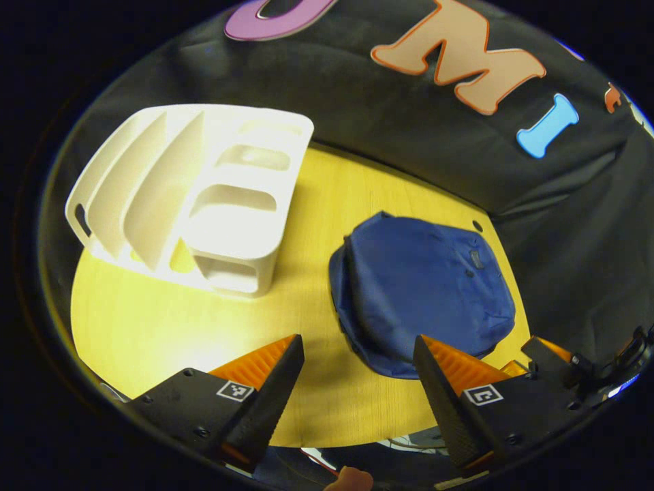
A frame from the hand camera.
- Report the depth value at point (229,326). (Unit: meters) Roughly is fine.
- 0.27 m
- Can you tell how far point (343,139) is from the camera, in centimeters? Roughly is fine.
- 49 cm
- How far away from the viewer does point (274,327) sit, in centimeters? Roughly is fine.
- 29 cm
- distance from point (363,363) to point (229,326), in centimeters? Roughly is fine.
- 21 cm
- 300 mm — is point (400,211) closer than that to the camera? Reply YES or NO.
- NO
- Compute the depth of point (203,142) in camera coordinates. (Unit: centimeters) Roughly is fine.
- 29 cm
